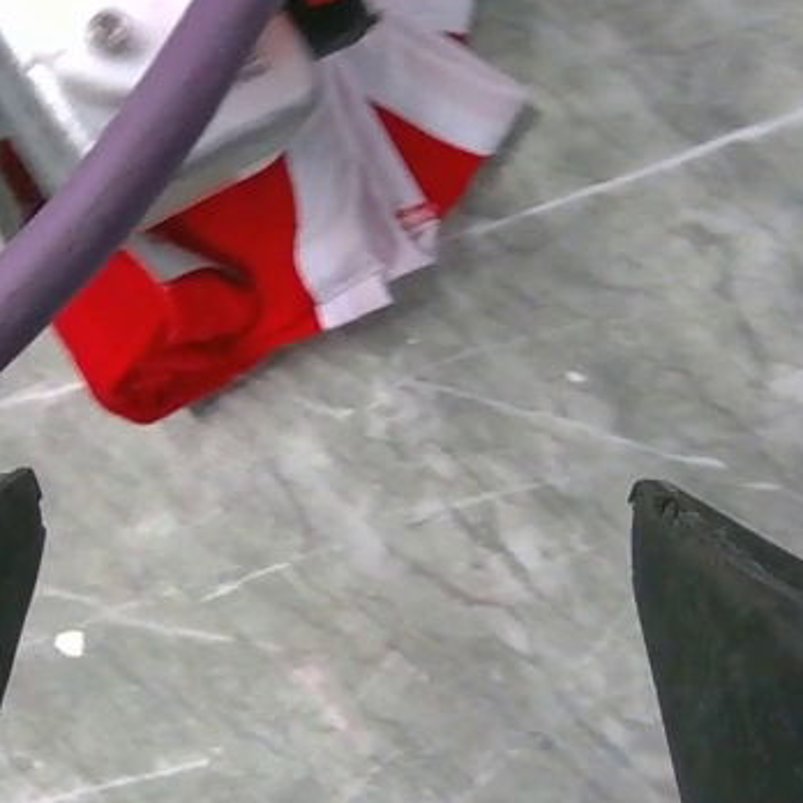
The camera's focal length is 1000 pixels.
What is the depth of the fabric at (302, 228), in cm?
28.0
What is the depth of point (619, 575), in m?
0.283
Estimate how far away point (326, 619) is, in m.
0.304
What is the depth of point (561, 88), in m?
0.285
